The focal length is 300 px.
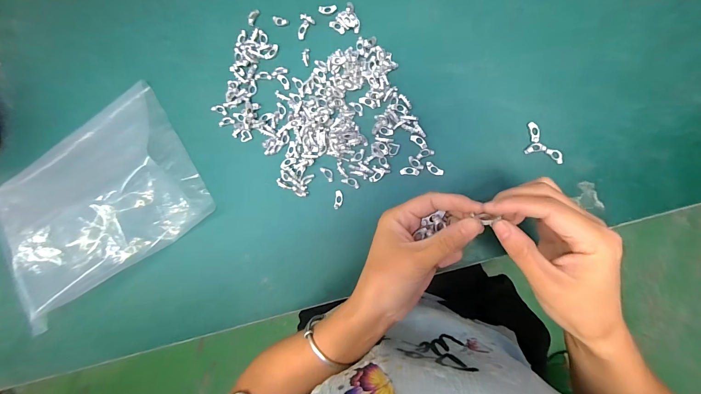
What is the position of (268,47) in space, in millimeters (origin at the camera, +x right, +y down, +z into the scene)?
(-100, -184, 372)

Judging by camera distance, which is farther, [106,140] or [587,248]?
[106,140]

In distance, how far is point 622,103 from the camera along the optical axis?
0.314 m

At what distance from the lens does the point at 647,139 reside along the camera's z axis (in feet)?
1.008

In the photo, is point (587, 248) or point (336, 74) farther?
point (336, 74)

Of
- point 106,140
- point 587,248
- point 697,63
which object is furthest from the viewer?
point 106,140

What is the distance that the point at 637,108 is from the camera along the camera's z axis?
0.312 m

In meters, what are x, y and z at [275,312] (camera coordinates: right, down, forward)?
(-0.094, 0.145, 0.379)

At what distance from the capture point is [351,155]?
0.359 m

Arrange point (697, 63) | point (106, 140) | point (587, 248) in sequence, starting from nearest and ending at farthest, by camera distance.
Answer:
point (587, 248) → point (697, 63) → point (106, 140)

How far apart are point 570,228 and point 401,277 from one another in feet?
0.376

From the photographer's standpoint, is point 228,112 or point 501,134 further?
point 228,112

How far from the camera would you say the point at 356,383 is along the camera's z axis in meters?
0.228

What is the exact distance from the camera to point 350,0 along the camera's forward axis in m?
0.355

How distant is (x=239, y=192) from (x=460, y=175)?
0.868 feet

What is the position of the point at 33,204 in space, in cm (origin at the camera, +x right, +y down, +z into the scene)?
(-41.5, 1.0, 39.7)

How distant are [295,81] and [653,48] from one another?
381 millimetres

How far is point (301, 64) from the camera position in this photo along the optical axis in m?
0.365

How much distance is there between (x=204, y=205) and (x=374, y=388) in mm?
294

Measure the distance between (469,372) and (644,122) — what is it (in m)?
0.308

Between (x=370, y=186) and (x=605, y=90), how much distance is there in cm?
26.4

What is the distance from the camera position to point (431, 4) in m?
0.345

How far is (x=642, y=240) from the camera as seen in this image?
3.117 feet
